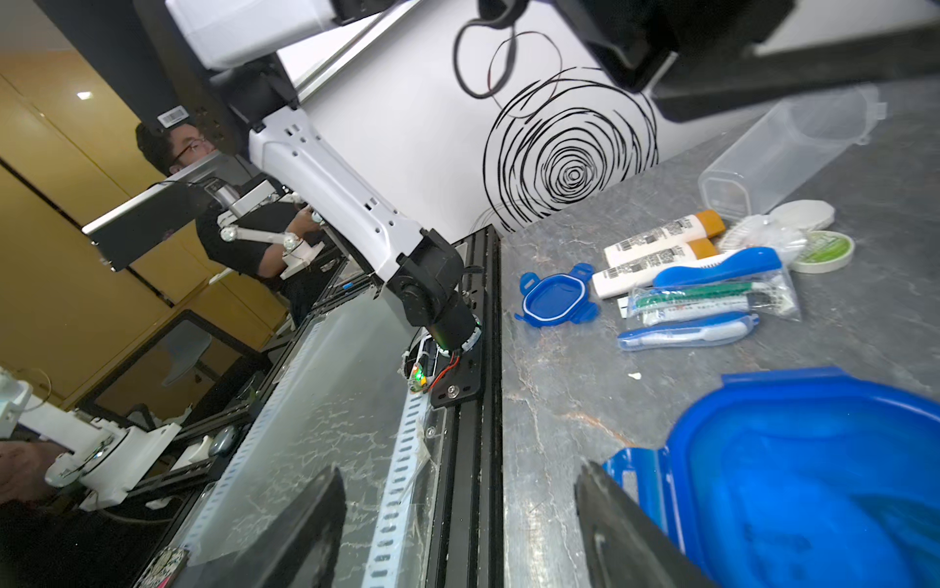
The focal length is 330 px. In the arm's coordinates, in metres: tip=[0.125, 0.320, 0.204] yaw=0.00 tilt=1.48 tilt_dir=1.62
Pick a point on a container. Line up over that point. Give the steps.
Container: pixel (768, 156)
Spot straight below the gripper: below the picture
Gap right in the picture ≈ 0.294 m
Gap up in the picture ≈ 0.311 m
Picture right, in the arm's axes = (cos(yaw), sin(yaw)) = (cos(0.00), sin(0.00)) = (1.000, 0.000)
Picture up, in the arm's axes = (-sin(yaw), cos(yaw)) = (0.000, 1.000)
Move = gap right · picture right + gap up · picture up = 0.294 · (1.000, 0.000) + 0.311 · (0.000, 1.000) = (0.294, 0.311) m
Target = tip + move = (0.125, 0.320) + (0.294, 0.311) = (0.419, 0.631) m
Length of the move = √(0.294² + 0.311²) = 0.428 m
Lined up already (within 0.02 m)? 0.428 ≥ 0.02, so no
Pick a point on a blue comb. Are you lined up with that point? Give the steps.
Blue comb: pixel (755, 260)
Spot straight below the gripper: below the picture
Gap right in the picture ≈ 0.212 m
Gap up in the picture ≈ 0.210 m
Picture right, in the arm's axes = (cos(yaw), sin(yaw)) = (cos(0.00), sin(0.00)) = (1.000, 0.000)
Picture up, in the arm's axes = (-sin(yaw), cos(yaw)) = (0.000, 1.000)
Move = gap right · picture right + gap up · picture up = 0.212 · (1.000, 0.000) + 0.210 · (0.000, 1.000) = (0.212, 0.210) m
Target = tip + move = (0.125, 0.320) + (0.212, 0.210) = (0.337, 0.530) m
Length of the move = √(0.212² + 0.210²) = 0.298 m
Lined up (within 0.02 m)? 0.298 ≥ 0.02, so no
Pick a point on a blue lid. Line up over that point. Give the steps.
Blue lid: pixel (556, 301)
Spot straight below the gripper: below the picture
Gap right in the picture ≈ 0.040 m
Gap up in the picture ≈ 0.303 m
Picture right, in the arm's axes = (cos(yaw), sin(yaw)) = (cos(0.00), sin(0.00)) = (1.000, 0.000)
Picture up, in the arm's axes = (-sin(yaw), cos(yaw)) = (0.000, 1.000)
Move = gap right · picture right + gap up · picture up = 0.040 · (1.000, 0.000) + 0.303 · (0.000, 1.000) = (0.040, 0.303) m
Target = tip + move = (0.125, 0.320) + (0.040, 0.303) = (0.165, 0.623) m
Length of the move = √(0.040² + 0.303²) = 0.306 m
Lined up already (within 0.02 m)? 0.306 ≥ 0.02, so no
